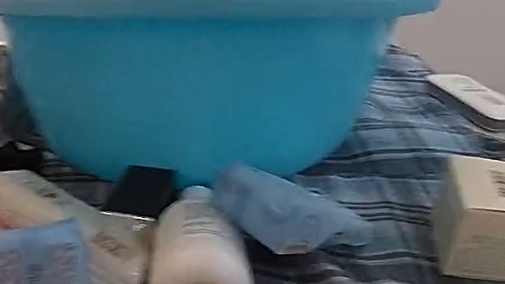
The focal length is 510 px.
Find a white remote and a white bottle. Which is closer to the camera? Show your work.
White remote: at (476, 104), depth ≈ 41.8 cm
White bottle: at (200, 267), depth ≈ 17.9 cm
Comparison: 17.9 < 41.8
Closer to the camera: white bottle
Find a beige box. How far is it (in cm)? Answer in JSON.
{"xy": [494, 226], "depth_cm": 22.9}
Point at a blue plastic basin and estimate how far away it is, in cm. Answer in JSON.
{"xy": [193, 65], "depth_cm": 21.4}
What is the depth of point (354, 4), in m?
0.199
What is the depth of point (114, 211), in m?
0.227
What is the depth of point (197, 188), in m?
0.255
